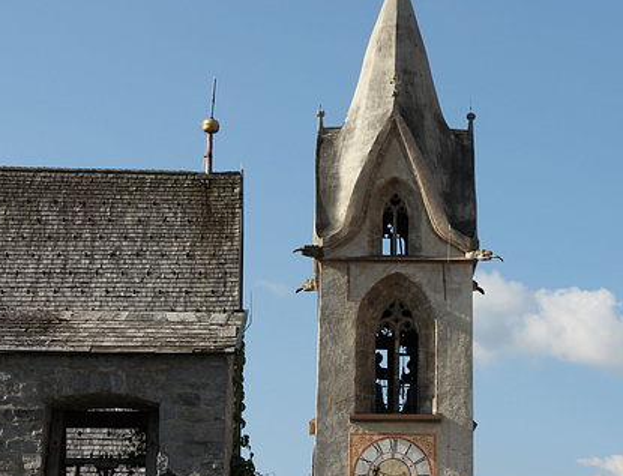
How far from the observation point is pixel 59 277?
25.5 meters

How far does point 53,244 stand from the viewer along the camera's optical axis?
85.9 ft

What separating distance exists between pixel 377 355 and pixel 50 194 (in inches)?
254

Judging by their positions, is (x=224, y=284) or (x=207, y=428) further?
(x=224, y=284)

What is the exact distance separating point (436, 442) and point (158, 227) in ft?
19.9

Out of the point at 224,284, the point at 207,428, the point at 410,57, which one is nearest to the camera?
the point at 207,428

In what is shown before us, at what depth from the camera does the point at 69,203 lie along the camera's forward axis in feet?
89.0

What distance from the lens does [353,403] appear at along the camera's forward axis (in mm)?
27502

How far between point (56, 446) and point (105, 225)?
13.0 metres

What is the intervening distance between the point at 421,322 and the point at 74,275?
643cm

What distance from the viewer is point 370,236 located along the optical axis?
28456 mm

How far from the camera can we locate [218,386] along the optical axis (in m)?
13.3

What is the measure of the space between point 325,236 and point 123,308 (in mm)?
4904

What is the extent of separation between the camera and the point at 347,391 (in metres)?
27.6

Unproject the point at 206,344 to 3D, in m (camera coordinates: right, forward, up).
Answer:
(-0.89, 13.29, -0.90)

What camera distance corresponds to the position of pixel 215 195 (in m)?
27.2

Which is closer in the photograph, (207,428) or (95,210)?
(207,428)

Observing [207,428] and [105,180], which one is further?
[105,180]

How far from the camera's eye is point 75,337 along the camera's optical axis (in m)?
13.7

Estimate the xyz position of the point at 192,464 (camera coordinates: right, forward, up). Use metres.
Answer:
(-0.98, 13.04, -1.87)

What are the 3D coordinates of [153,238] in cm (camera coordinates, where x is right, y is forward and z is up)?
(-263, 2634, 0)

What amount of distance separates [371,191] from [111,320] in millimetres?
14823

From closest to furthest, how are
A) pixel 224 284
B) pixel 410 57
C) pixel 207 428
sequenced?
1. pixel 207 428
2. pixel 224 284
3. pixel 410 57
